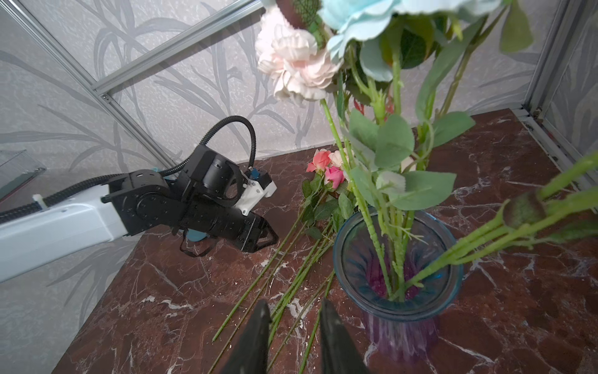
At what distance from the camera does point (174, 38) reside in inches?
21.17

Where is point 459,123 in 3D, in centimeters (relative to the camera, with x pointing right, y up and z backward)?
(11.1, 4.0, -13.8)

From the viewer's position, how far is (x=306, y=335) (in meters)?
0.366

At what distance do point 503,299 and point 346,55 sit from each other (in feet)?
1.281

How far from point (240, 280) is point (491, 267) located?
18.32 inches

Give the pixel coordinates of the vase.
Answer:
[404, 333]

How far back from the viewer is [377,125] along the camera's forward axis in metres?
0.131

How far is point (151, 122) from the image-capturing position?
0.800 meters

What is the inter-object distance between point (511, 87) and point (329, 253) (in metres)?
0.572

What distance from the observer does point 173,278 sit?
572 mm

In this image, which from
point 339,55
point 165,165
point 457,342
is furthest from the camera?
point 165,165

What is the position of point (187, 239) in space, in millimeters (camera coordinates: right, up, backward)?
(-323, -148, -652)

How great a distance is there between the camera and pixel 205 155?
1.036ft

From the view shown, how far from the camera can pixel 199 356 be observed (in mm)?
415

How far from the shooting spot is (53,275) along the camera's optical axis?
0.601 m

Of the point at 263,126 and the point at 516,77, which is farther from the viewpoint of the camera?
the point at 263,126

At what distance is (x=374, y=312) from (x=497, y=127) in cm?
55.5
